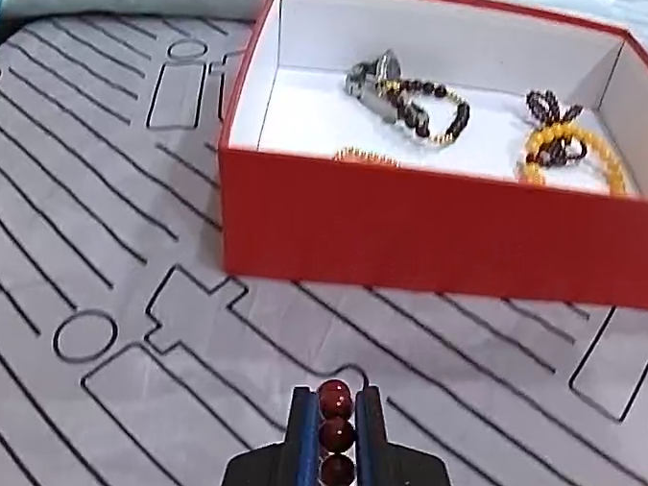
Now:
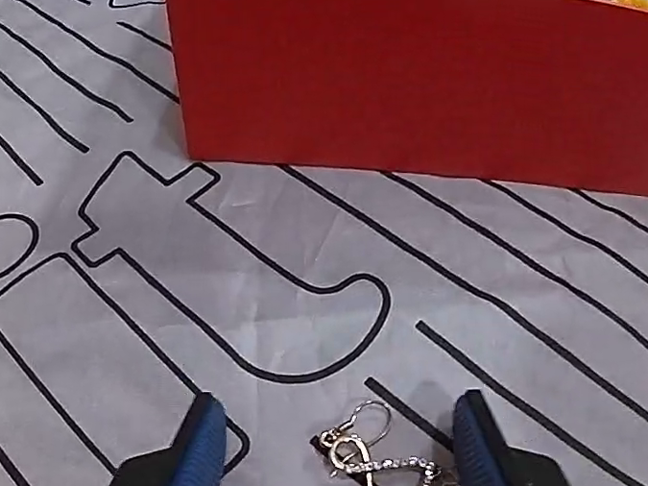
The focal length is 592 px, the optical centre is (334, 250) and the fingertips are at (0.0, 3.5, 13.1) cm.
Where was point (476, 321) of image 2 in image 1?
[427, 399]
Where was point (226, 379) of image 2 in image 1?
[262, 434]
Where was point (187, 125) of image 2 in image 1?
[226, 252]
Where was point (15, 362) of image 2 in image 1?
[111, 420]
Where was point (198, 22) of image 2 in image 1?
[242, 192]
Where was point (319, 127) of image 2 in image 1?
[320, 257]
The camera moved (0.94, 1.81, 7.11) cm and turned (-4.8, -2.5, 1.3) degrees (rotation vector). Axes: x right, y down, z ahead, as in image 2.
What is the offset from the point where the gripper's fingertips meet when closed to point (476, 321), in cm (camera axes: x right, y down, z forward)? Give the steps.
Same point in image 1: (427, 399)
Lens distortion: too large to triangulate
Depth ≈ 14.3 cm
Right of the camera = (x - centre x) · depth / focal length = (476 - 334) · 14.3 / 592 = 3.4 cm
Down from the camera = (y - centre y) · depth / focal length = (321 - 250) · 14.3 / 592 = 1.7 cm
Offset = (right, down, depth) - fingertips = (3.4, 1.7, 14.3) - (0.0, 3.5, 13.1) = (3.4, -1.8, 1.2) cm
Between the fingers? no
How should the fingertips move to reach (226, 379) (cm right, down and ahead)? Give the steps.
Same point in image 1: (262, 434)
Lens distortion: small
Corrected for the turn = (262, 434) rotated by (4.8, 2.5, -1.3) degrees = (293, 381)
Parallax in x = 293 - 226 = 67 px
Pixels from centre = 293 - 334 = -41 px
Depth = (focal length · move right - pixels from centre · move ahead) / parallax = (592 · 0.94 - (-41) · 7.11) / 67 = (556.48 - (-291.51)) / 67 = 847.99 / 67 = 12.7 cm
Right of the camera ≈ -2.4 cm
Down from the camera ≈ 2.9 cm
Offset = (right, down, depth) - fingertips = (-2.4, 2.9, 12.7) - (0.0, 3.5, 13.1) = (-2.4, -0.6, -0.4) cm
Between the fingers? maybe
